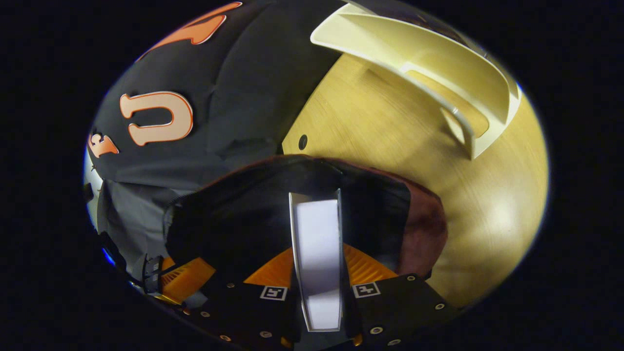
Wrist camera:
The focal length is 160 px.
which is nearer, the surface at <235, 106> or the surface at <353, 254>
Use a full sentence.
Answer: From the camera's viewpoint, the closer of the surface at <235, 106> and the surface at <353, 254> is the surface at <353, 254>.
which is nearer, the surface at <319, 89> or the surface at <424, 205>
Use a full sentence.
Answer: From the camera's viewpoint, the closer of the surface at <319, 89> and the surface at <424, 205> is the surface at <424, 205>.
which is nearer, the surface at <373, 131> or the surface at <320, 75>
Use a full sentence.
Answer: From the camera's viewpoint, the closer of the surface at <373, 131> and the surface at <320, 75> is the surface at <373, 131>.
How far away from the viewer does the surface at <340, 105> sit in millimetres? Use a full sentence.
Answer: The camera is separated from the surface at <340, 105> by 363 millimeters.
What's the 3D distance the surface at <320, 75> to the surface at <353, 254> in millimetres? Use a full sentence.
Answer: The surface at <320, 75> and the surface at <353, 254> sit about 525 millimeters from each other.
